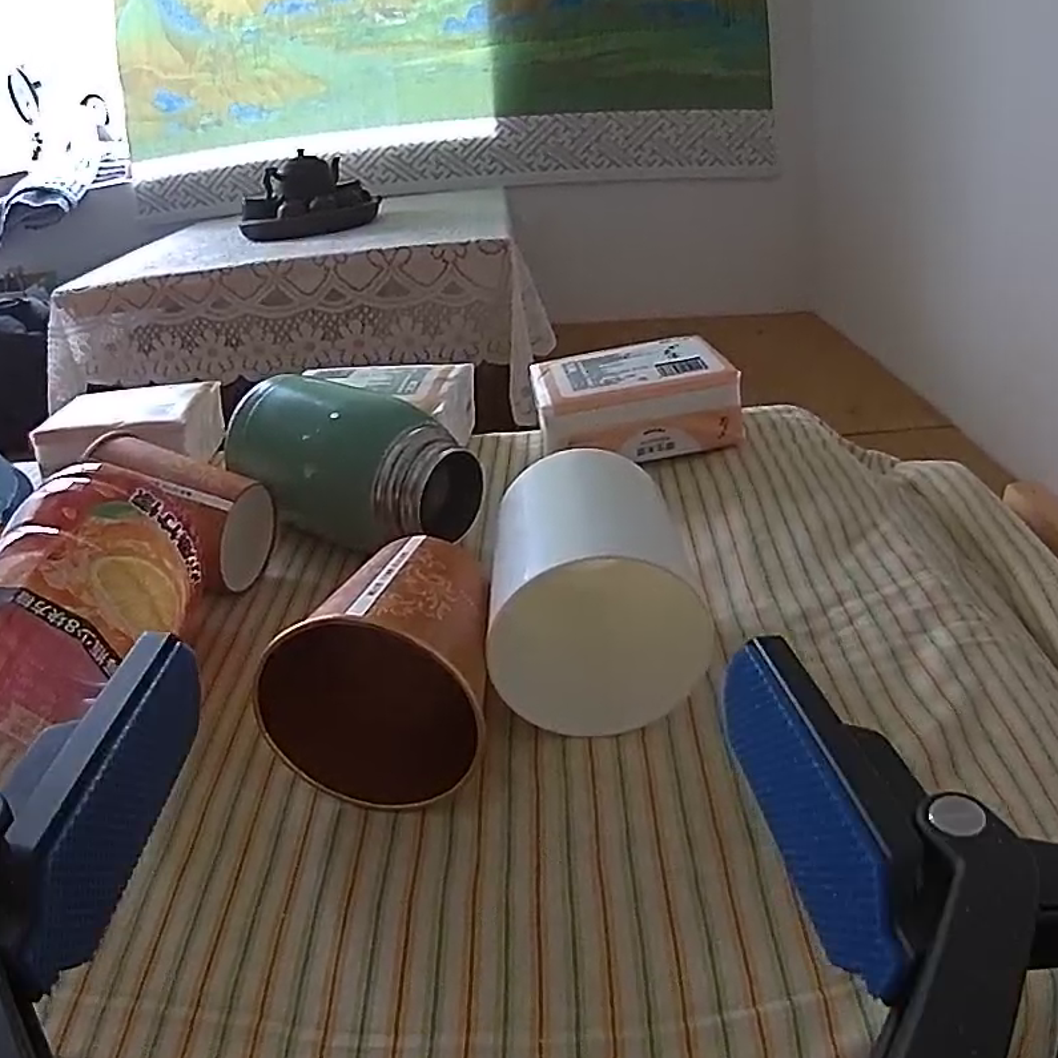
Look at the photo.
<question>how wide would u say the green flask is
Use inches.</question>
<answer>3.0</answer>
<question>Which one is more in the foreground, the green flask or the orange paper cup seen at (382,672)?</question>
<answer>orange paper cup</answer>
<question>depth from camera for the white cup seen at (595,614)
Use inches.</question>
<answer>10.0</answer>
